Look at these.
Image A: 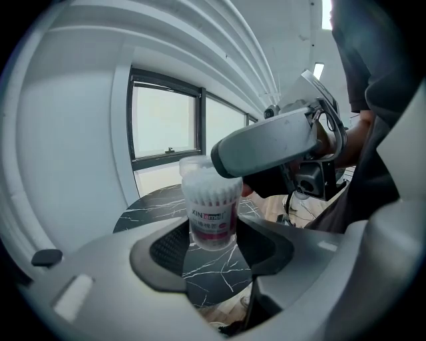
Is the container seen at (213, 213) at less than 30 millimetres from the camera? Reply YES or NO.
NO
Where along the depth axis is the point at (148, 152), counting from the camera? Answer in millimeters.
917 millimetres
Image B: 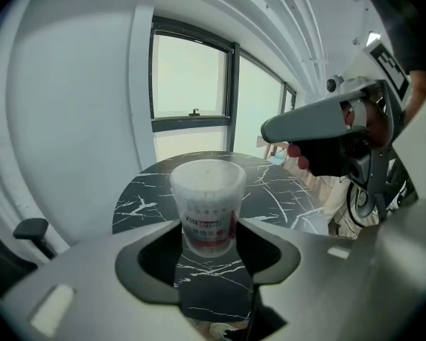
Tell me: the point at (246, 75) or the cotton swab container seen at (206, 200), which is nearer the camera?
the cotton swab container seen at (206, 200)
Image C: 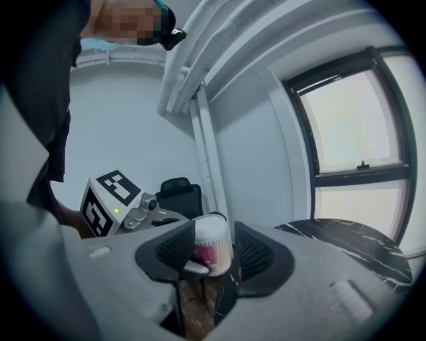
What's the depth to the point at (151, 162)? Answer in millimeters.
998 millimetres
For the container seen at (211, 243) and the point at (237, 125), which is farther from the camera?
the point at (237, 125)
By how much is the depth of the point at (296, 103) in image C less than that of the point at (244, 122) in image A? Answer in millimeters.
1938 millimetres
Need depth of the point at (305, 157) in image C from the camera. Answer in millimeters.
534 millimetres
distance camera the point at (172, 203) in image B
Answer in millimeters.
346 millimetres
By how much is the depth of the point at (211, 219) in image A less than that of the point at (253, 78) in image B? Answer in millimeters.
1176 millimetres
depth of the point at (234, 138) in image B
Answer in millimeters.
1453 millimetres
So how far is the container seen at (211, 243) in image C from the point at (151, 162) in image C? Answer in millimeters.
1137 millimetres
